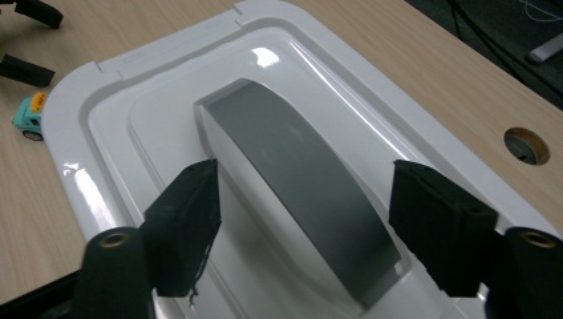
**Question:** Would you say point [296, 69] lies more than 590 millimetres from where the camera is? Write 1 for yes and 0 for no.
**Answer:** 0

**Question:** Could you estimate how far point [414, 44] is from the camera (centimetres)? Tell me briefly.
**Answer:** The camera is separated from point [414, 44] by 38.9 centimetres.

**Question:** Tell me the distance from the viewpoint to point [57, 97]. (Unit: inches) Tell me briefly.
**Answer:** The camera is separated from point [57, 97] by 10.1 inches.

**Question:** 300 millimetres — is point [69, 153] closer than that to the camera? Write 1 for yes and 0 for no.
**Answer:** 1

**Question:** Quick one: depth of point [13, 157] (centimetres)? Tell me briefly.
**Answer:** The z-distance from the camera to point [13, 157] is 26.7 centimetres.

